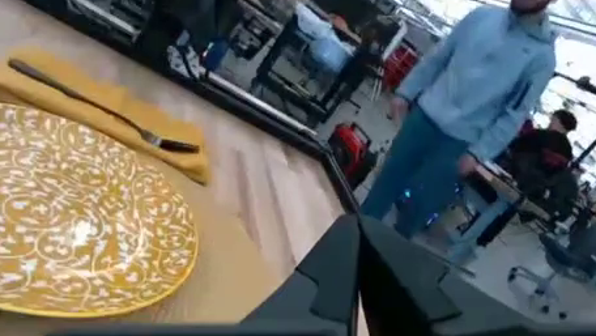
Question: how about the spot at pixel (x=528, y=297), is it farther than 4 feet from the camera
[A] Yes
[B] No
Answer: A

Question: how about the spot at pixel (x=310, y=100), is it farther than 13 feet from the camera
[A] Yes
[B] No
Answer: B

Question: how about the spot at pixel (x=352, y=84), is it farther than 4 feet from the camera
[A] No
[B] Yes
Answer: B

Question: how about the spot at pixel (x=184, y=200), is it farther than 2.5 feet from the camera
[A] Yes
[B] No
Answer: B

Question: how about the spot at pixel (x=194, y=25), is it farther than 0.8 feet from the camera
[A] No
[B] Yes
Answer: B

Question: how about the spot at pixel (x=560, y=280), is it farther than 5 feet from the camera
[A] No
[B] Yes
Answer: B

